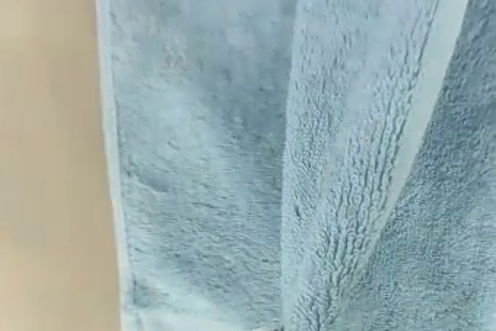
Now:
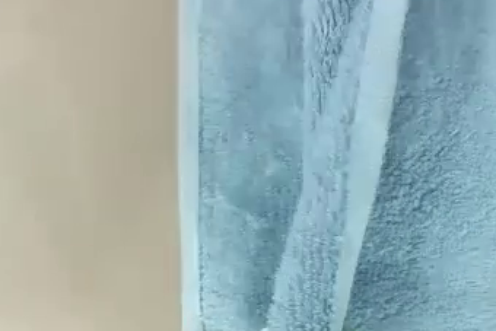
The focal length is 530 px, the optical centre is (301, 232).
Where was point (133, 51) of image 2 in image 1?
[69, 76]
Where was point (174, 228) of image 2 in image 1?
[107, 203]
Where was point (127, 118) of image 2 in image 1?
[69, 125]
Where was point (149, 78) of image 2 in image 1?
[81, 94]
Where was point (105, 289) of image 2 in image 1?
[66, 253]
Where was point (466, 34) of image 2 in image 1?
[290, 42]
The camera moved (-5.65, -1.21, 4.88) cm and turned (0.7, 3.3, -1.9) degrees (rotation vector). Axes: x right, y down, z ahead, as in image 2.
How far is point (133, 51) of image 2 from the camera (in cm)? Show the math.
In image 1: (69, 76)
Lens distortion: too large to triangulate
Depth by eye ≈ 15.0 cm
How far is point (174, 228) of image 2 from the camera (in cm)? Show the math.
In image 1: (107, 203)
Lens distortion: too large to triangulate
Depth by eye ≈ 17.0 cm
